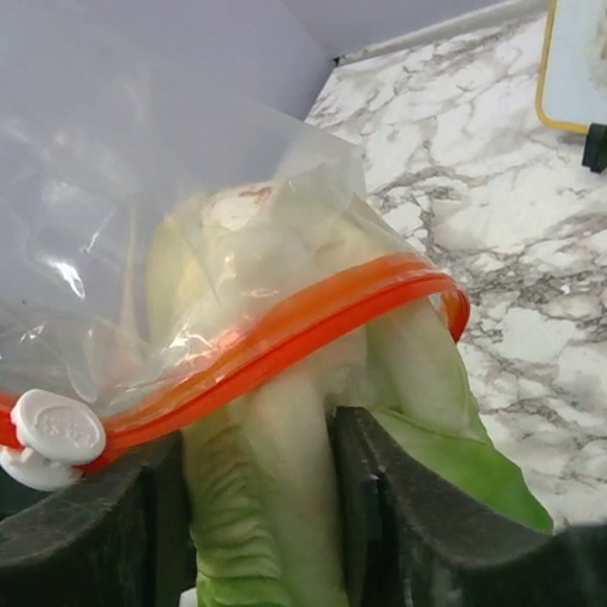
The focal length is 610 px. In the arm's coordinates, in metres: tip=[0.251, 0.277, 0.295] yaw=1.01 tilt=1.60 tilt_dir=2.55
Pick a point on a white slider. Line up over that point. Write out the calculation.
White slider: at (59, 429)
Going straight down, the gripper lands at: (267, 418)
Offset right in the image ≈ -0.009 m
Offset up in the image ≈ -0.022 m
Image right, in the arm's axes = (cos(yaw), sin(yaw)) = (cos(1.01), sin(1.01)) = (0.532, 0.847)
Image up, in the arm's axes = (-sin(yaw), cos(yaw)) = (-0.847, 0.532)
Move = offset right * image right + offset up * image up = -0.009 * (0.532, 0.847) + (-0.022) * (-0.847, 0.532) = (0.014, -0.019) m
Goal = tip + move = (0.251, 0.277) + (0.014, -0.019) = (0.265, 0.258) m
Length of the move = sqrt(0.014^2 + (-0.019)^2) = 0.024 m
Already lined up (within 0.02 m)? 0.024 >= 0.02, so no
